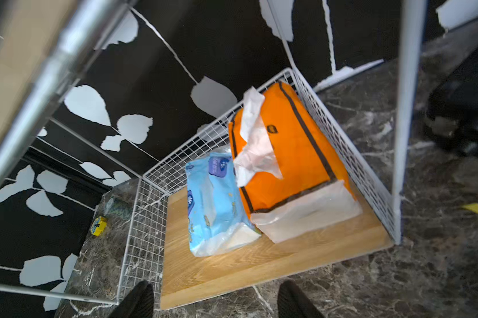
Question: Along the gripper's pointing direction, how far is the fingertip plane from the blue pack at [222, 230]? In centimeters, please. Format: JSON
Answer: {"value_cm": 10.8}

